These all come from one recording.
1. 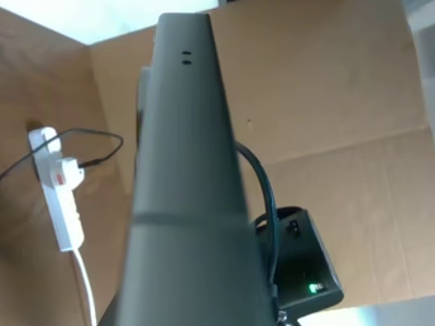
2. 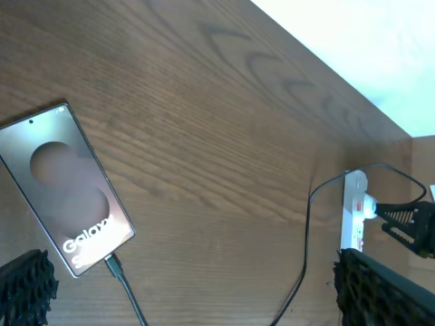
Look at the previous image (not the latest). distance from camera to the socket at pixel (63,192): 66.0 centimeters
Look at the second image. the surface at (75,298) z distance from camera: 29.1 centimeters
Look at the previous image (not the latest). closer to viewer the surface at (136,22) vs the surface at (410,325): The surface at (136,22)
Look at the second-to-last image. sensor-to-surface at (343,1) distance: 96.8 centimeters
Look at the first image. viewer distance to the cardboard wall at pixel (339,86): 99.8 centimeters
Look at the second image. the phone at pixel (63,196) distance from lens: 28.0 centimeters
